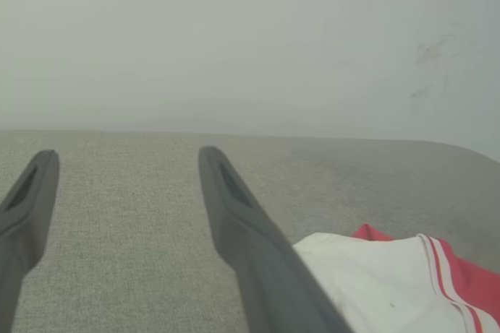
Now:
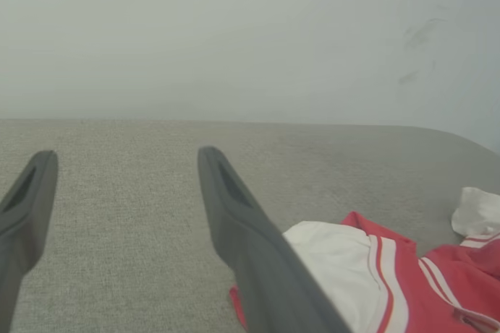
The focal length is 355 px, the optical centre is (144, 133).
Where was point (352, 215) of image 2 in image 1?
[364, 227]
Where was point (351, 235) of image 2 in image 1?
[362, 246]
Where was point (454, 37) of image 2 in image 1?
[467, 53]
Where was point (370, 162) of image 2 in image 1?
[383, 176]
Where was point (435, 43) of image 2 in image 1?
[448, 58]
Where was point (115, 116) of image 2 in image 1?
[131, 128]
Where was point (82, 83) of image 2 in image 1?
[101, 96]
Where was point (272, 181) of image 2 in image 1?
[286, 193]
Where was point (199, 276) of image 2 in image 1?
[216, 282]
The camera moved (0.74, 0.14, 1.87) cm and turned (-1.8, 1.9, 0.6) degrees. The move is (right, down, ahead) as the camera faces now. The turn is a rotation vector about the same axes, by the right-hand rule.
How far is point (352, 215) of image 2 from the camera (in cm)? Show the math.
In image 1: (364, 227)
Lens distortion: small
Corrected for the turn = (364, 227) rotated by (1.8, -1.9, -0.6) degrees = (347, 211)
Disparity in x = 347 − 352 = -5 px, too small to triangulate
Depth ≈ 30.3 cm
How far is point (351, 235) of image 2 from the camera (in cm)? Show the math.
In image 1: (362, 246)
Lens distortion: small
Corrected for the turn = (362, 246) rotated by (1.8, -1.9, -0.6) degrees = (345, 230)
Disparity in x = 345 − 351 = -6 px, too small to triangulate
Depth ≈ 26.7 cm
